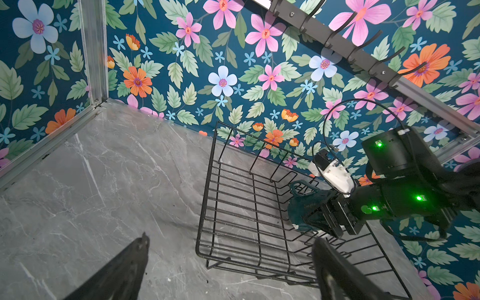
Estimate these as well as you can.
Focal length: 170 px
Q: If you want to line up with the dark-green mug at 303,210, is it a left or a right move?
A: right
Q: What advance is still needed to bring the fingertips level with the dark-green mug at 303,210? Measure in inches. Round it.
A: 9
